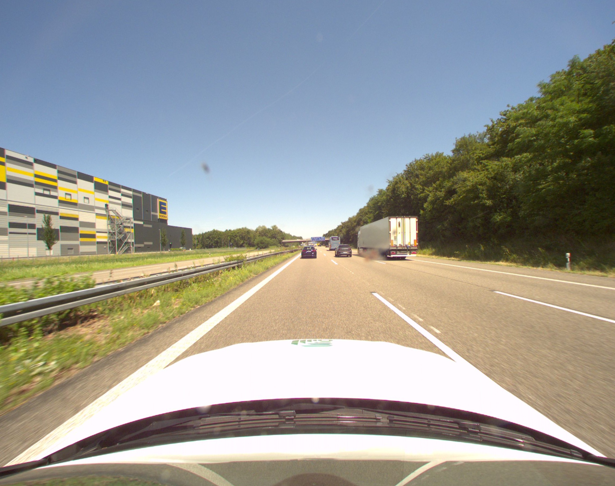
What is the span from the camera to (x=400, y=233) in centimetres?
2191

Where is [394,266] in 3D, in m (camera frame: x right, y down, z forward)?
(5.84, 1.55, 17.03)

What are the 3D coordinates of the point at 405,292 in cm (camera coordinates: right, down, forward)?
(309, 154, 806)

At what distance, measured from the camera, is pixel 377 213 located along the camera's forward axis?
6460 centimetres

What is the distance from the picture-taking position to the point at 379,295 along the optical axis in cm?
752

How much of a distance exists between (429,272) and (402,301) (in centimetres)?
729

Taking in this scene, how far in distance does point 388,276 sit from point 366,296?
16.5ft

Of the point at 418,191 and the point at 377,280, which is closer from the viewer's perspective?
the point at 377,280

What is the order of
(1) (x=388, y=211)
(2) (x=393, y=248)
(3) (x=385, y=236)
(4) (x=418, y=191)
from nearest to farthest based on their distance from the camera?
(2) (x=393, y=248) → (3) (x=385, y=236) → (4) (x=418, y=191) → (1) (x=388, y=211)

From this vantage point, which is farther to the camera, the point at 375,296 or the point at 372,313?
the point at 375,296

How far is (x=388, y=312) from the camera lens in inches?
228

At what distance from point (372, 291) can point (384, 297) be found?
0.93 metres

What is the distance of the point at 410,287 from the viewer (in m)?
8.80

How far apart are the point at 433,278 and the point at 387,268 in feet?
15.6

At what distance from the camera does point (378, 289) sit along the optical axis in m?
8.48

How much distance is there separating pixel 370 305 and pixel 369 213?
75943 millimetres

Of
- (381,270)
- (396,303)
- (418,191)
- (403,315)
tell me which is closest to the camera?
(403,315)

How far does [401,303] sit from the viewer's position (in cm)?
649

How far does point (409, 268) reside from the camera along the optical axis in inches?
610

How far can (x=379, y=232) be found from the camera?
2614cm

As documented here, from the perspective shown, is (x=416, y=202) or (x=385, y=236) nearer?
(x=385, y=236)

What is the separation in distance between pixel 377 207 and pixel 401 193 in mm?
18699

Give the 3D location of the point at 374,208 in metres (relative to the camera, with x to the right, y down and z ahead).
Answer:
(17.59, -9.02, 67.19)
